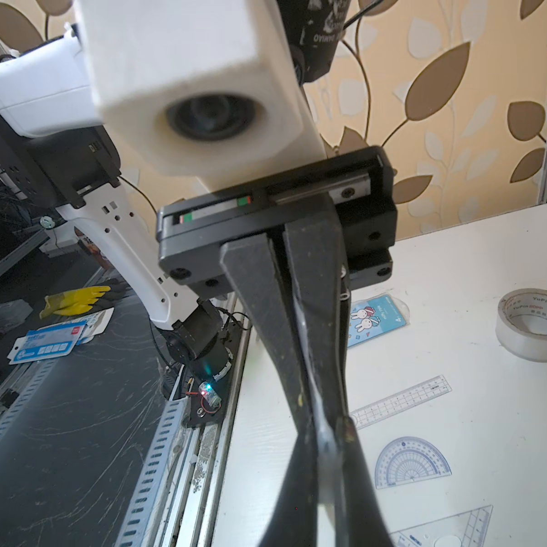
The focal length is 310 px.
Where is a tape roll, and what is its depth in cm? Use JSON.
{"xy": [539, 320], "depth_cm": 46.3}
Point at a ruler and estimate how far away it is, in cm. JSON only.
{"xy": [432, 388], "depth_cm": 43.8}
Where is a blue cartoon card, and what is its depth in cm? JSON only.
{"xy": [374, 316], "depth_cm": 56.8}
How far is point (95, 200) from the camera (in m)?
0.361
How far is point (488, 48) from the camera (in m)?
0.580
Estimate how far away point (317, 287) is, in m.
0.117
